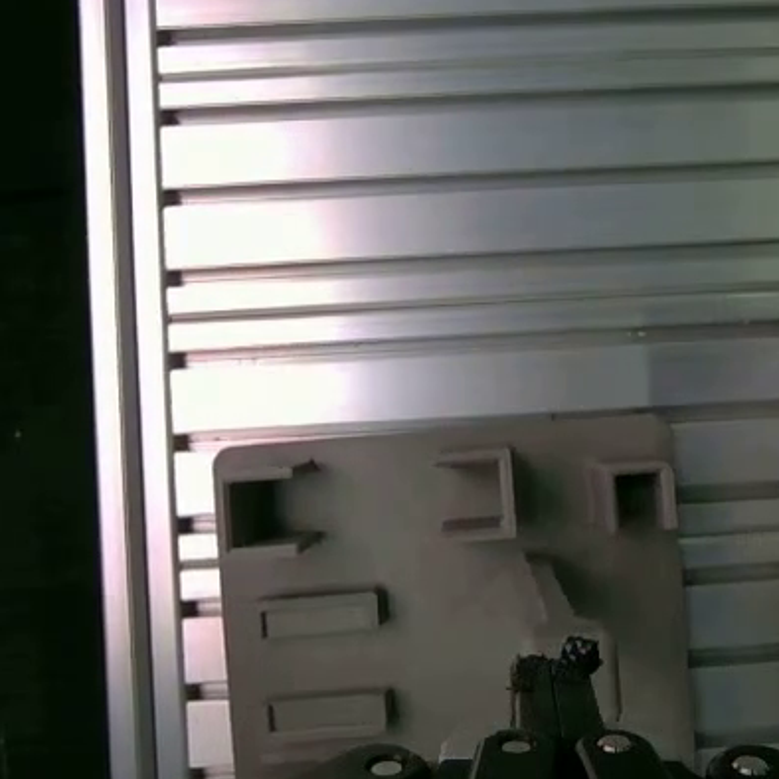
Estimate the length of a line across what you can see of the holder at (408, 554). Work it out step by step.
Physical size ≈ 21.9 cm
Edges: (224, 616), (684, 586)
Size in pixels = √((684 − 224)² + (616 − 586)²) = 461 px
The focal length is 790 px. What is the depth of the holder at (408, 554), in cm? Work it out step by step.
Distance = focal length × physical size / size in pixels = 790 × 21.9 / 461 = 37.5 cm
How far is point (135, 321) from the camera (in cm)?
38.3
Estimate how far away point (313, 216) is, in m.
0.383
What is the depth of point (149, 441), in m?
0.377
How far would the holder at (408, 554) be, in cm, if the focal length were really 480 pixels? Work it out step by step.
Distance = focal length × physical size / size in pixels = 480 × 21.9 / 461 = 22.8 cm
